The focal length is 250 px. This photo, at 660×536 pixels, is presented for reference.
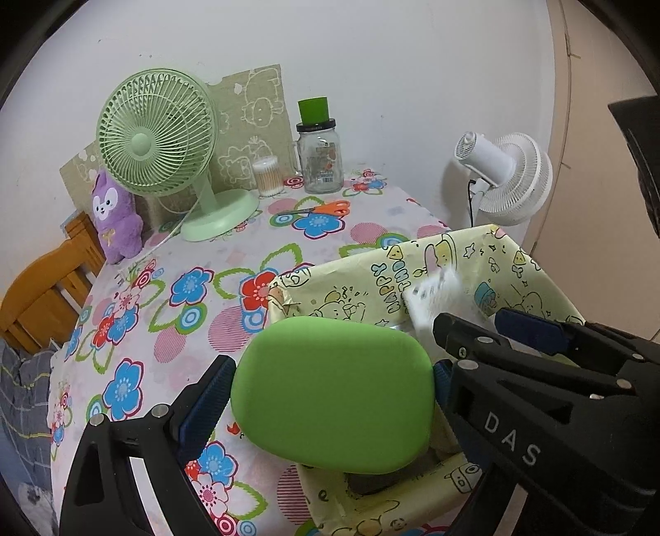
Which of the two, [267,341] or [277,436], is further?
[267,341]

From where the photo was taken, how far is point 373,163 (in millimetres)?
604

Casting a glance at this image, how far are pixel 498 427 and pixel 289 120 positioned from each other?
0.604 meters

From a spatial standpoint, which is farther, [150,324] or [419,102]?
[419,102]

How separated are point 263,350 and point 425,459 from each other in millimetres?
148

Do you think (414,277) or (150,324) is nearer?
(414,277)

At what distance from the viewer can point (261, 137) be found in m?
0.478

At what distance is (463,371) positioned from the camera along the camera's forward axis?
0.213 ft

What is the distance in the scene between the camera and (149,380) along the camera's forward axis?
224mm

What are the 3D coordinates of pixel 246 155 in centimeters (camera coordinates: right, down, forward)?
(-19.6, -30.0, 49.5)

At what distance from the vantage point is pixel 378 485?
0.141 meters

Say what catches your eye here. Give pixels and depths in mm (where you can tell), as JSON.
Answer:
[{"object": "rounded green case", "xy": [332, 392], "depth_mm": 101}, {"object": "white floor fan", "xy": [507, 177], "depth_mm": 503}, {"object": "purple plush toy", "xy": [114, 223]}, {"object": "green cap", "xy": [314, 111], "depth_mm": 360}, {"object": "flower-print tablecloth", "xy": [136, 330], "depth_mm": 281}, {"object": "yellow cartoon-print box", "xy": [413, 285], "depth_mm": 197}]

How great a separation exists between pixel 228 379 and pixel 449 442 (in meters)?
0.164

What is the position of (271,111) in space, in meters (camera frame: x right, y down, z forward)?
(-0.134, -0.386, 0.444)

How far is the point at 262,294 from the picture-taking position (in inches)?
11.75

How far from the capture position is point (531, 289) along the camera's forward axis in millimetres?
151

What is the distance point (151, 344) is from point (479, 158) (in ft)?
2.453

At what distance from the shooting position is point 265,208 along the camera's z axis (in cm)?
45.6
